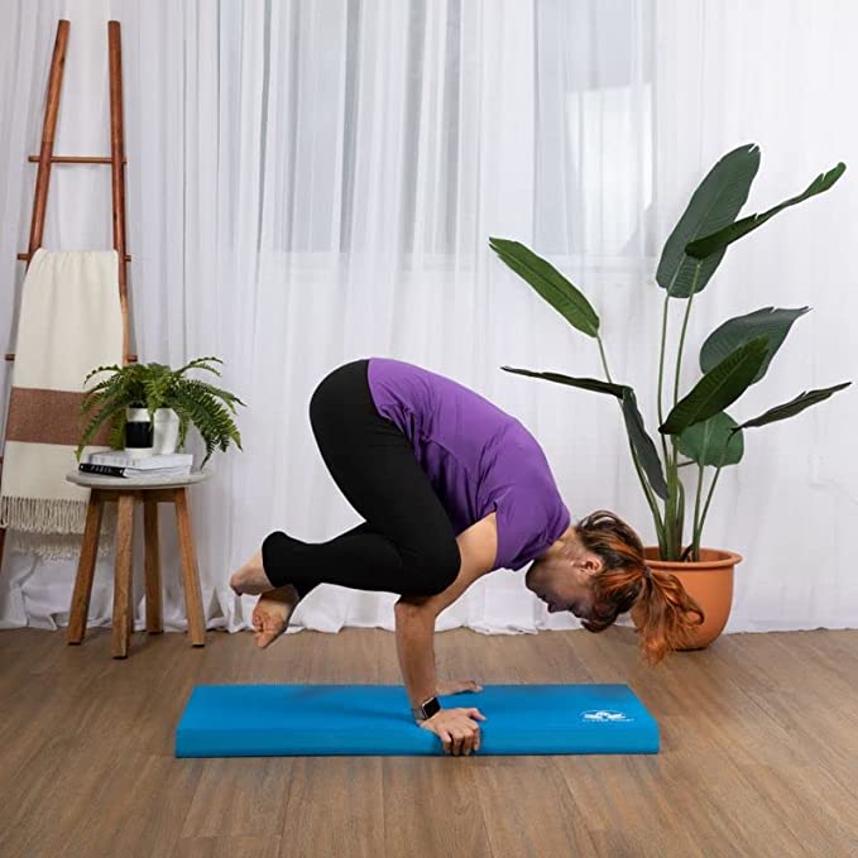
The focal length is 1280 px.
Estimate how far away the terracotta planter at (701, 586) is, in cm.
359.0
